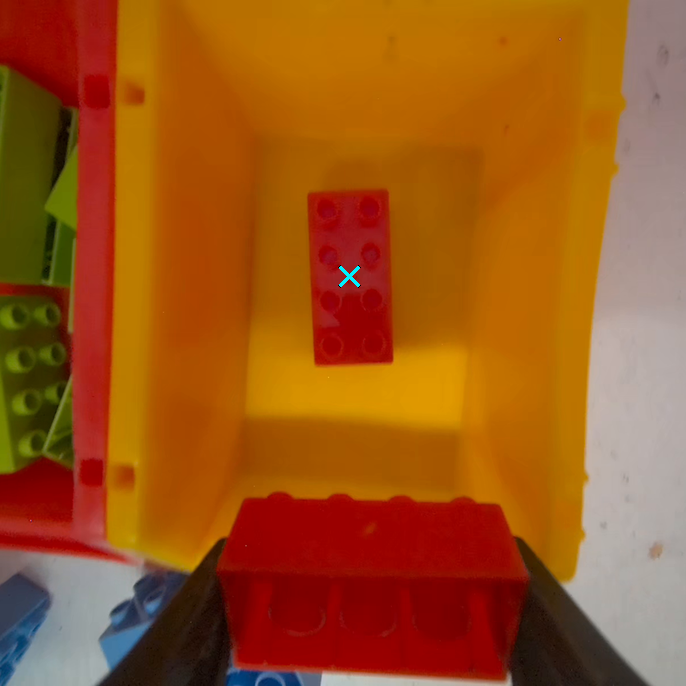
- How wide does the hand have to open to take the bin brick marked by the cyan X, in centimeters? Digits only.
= 3.0
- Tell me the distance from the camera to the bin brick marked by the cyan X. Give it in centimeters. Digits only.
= 14.4
